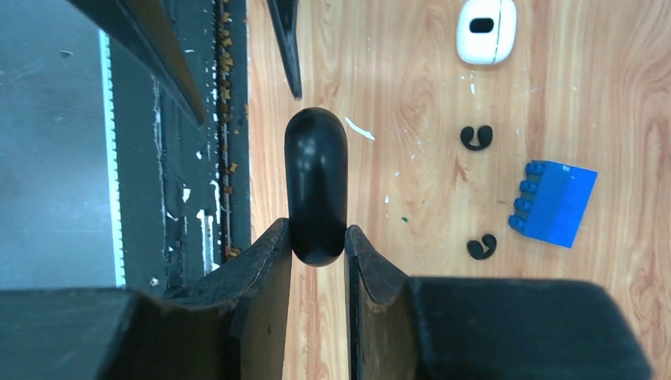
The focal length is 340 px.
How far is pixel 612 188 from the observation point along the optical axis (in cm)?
29.1

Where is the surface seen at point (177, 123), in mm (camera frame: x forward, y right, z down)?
(349, -159, -67)

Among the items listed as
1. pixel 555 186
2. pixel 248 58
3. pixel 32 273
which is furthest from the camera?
pixel 32 273

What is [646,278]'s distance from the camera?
0.294 meters

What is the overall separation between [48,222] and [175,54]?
35.9 cm

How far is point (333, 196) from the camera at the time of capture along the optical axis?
0.407 ft

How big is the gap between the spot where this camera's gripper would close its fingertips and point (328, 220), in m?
0.023

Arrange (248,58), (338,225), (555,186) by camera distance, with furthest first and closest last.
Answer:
(248,58)
(555,186)
(338,225)

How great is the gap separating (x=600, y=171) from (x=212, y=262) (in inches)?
14.91

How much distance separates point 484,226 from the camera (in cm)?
31.1

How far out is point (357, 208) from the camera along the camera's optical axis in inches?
12.96

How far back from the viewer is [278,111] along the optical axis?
13.05 inches

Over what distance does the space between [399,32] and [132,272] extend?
14.74 inches

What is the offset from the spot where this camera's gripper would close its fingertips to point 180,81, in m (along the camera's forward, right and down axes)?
(0.006, -0.064, -0.067)

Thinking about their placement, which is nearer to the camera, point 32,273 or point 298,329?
point 298,329

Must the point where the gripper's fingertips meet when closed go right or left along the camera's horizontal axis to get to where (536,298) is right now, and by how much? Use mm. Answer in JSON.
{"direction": "right", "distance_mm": 26}

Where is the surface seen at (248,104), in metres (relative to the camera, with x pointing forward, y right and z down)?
(0.336, -0.083, -0.082)

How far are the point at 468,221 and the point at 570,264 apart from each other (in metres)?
0.097

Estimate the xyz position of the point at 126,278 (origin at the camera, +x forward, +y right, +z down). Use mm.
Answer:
(378, -231, 101)

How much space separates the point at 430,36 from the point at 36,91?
16.60 inches

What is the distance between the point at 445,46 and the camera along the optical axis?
0.301m

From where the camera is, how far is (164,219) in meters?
0.362

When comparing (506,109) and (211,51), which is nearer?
(506,109)

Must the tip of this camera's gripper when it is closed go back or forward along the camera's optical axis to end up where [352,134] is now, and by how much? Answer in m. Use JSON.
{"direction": "forward", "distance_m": 0.173}

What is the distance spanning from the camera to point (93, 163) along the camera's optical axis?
0.369 metres

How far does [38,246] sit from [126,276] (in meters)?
0.119

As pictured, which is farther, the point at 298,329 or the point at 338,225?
the point at 298,329
